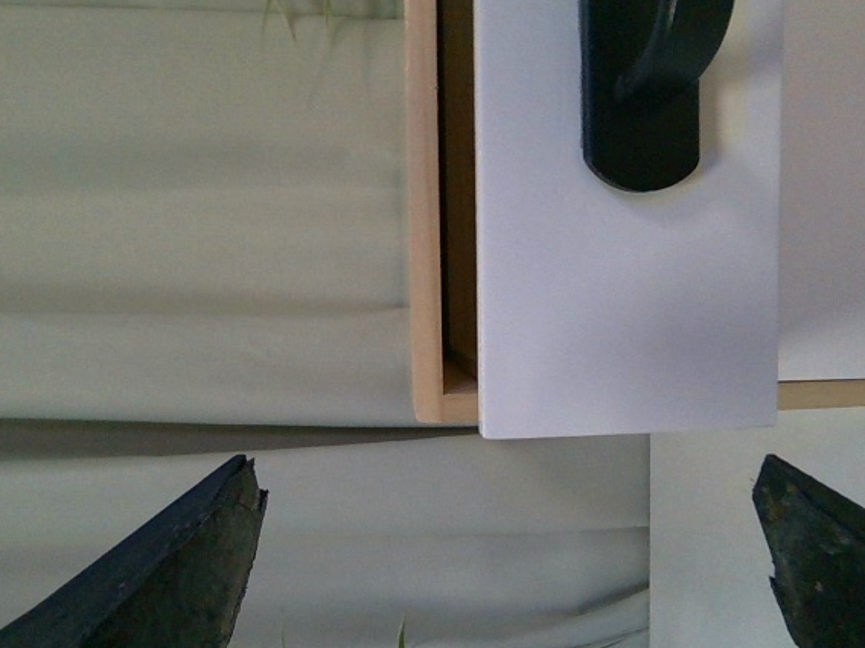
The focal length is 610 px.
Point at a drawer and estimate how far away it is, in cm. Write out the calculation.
Pixel: (625, 285)
Edge pixels: (477, 209), (778, 209)
Span in pixels = 778 - 477 = 301 px
Actual span ≈ 7.5 cm
Depth = focal length * actual span / span in pixels = 610 * 7.5 / 301 = 15.2 cm
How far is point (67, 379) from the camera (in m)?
0.45
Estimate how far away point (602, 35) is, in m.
0.14
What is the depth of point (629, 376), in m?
0.15
